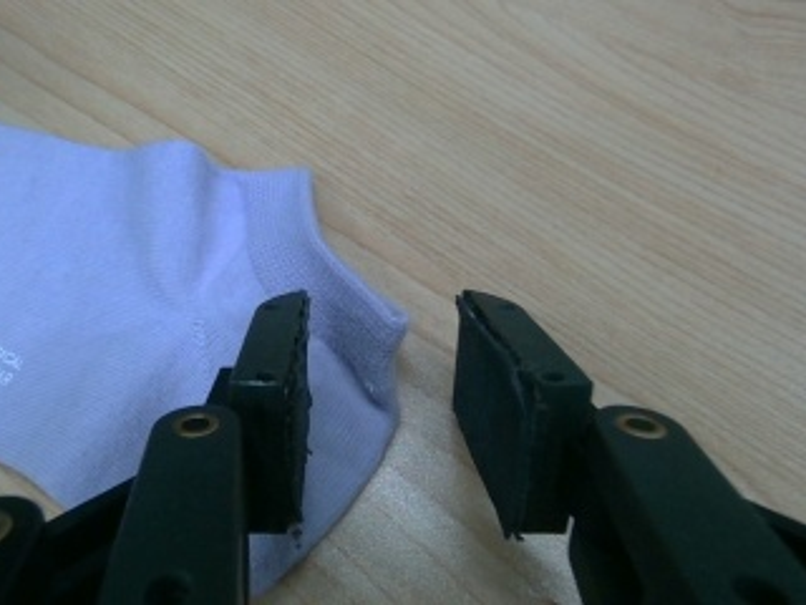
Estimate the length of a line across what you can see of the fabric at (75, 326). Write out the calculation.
True span ≈ 8.0 cm
Edge pixels: (12, 467), (158, 145)
Span in pixels = √((158 − 12)² + (467 − 145)²) = 354 px
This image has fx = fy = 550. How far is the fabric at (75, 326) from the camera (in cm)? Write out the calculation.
Depth = focal length × true span ÷ span in pixels = 550 × 8.0 ÷ 354 = 12.4 cm
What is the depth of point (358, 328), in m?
0.10
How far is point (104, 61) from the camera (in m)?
0.17
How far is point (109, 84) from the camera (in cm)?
16.8
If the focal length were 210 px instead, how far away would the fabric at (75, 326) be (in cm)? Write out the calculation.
Depth = focal length × true span ÷ span in pixels = 210 × 8.0 ÷ 354 = 4.7 cm
